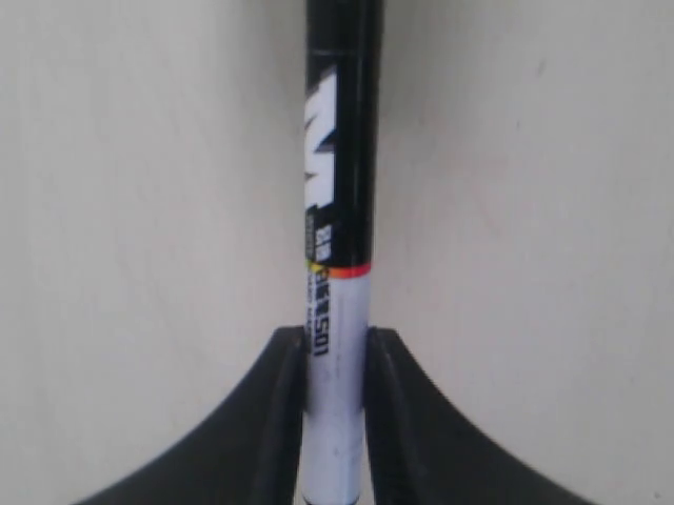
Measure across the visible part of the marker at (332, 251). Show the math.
Actual size: about 1.3 cm
Edges: (306, 251), (371, 252)
Size in the image = sqrt((371 - 306)^2 + (252 - 251)^2) = 65 px
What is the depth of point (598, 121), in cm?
14.7
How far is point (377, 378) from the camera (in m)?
0.096
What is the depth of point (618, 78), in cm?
14.3
